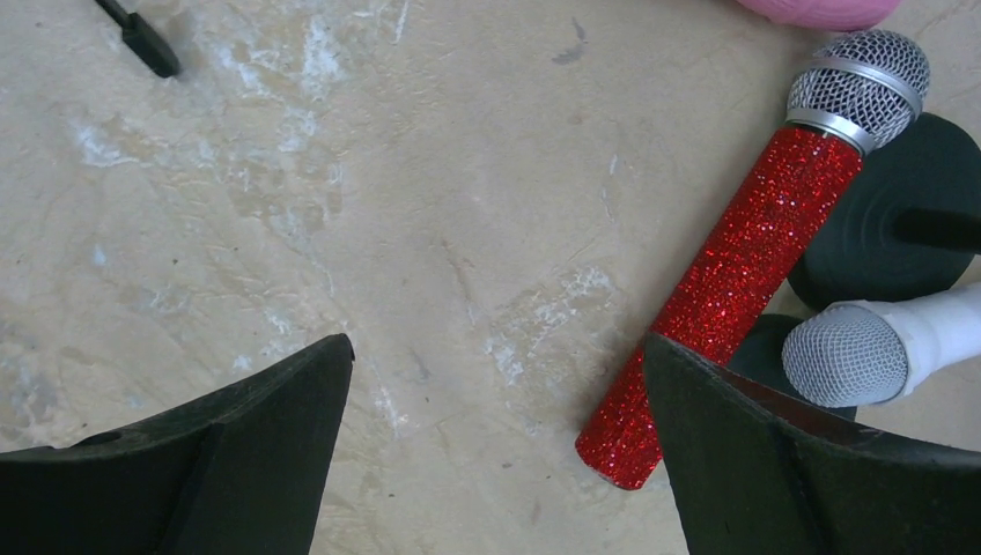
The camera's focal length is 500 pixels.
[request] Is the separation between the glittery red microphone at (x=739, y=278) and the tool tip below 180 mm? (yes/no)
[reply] yes
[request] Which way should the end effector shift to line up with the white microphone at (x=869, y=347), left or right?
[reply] right
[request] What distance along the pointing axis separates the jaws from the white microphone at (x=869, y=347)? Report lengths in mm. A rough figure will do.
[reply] 45 mm
